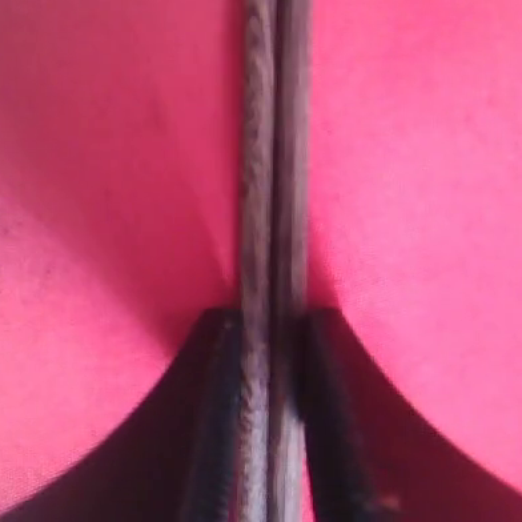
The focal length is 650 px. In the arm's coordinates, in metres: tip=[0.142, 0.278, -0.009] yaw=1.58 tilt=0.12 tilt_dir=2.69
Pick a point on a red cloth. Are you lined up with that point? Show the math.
Red cloth: at (44, 32)
Spot straight below the gripper: (262, 332)
Offset right in the image ≈ -0.038 m
Offset up in the image ≈ 0.055 m
Image right, in the arm's axes = (cos(yaw), sin(yaw)) = (cos(1.58), sin(1.58)) = (-0.009, 1.000)
Image up, in the arm's axes = (-sin(yaw), cos(yaw)) = (-1.000, -0.009)
Move = offset right × image right + offset up × image up = -0.038 × (-0.009, 1.000) + 0.055 × (-1.000, -0.009) = (-0.055, -0.038) m
Target = tip + move = (0.142, 0.278) + (-0.055, -0.038) = (0.087, 0.240) m
Length of the move = √((-0.055)² + (-0.038)²) = 0.067 m
Lined up (within 0.02 m)? 0.067 ≥ 0.02, so no
